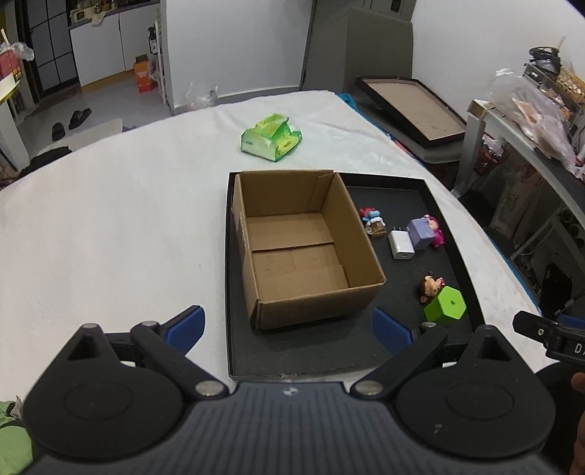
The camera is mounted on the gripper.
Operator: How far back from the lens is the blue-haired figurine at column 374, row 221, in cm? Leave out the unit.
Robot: 46.7
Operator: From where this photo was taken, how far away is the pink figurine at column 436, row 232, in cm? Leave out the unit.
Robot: 46.6
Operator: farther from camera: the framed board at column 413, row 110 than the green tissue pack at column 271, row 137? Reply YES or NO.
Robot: YES.
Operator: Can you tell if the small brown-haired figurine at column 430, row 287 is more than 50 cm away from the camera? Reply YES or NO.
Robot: NO.
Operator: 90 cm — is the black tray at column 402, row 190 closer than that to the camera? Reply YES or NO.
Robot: YES.
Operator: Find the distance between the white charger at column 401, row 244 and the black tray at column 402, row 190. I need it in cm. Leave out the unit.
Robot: 17.1
